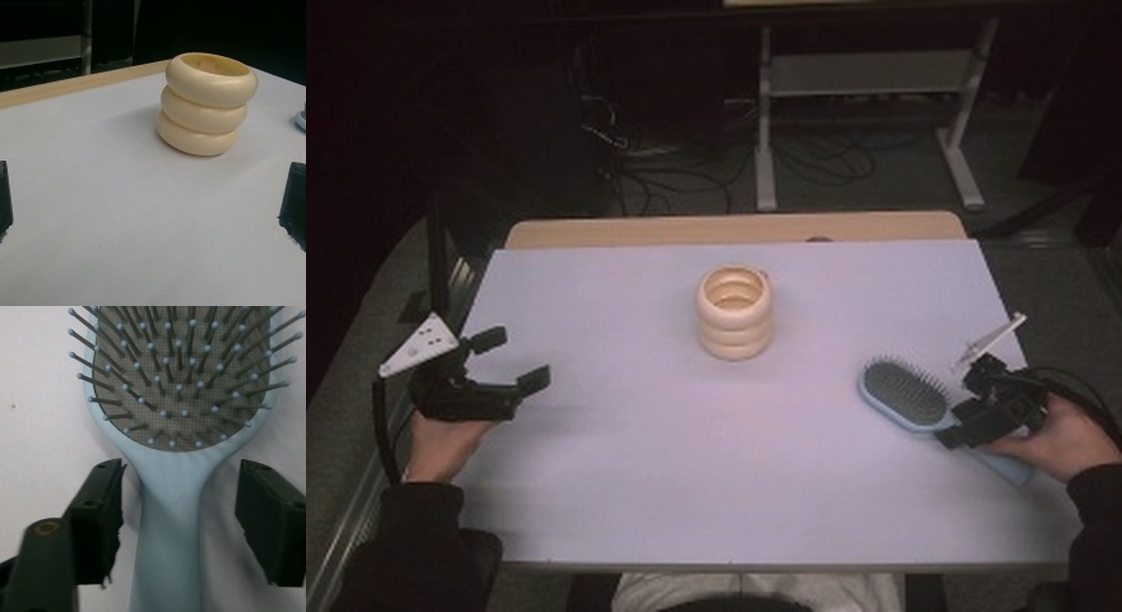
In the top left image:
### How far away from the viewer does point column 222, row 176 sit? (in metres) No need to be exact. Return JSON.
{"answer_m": 0.32}

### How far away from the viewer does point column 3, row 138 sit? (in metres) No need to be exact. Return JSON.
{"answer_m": 0.30}

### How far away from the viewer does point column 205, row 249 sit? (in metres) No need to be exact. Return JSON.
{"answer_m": 0.24}

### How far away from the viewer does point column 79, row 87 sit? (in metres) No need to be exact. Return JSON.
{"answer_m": 0.49}

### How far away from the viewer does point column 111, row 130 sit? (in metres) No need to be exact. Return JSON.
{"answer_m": 0.36}

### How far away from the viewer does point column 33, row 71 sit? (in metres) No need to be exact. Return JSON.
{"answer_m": 1.99}

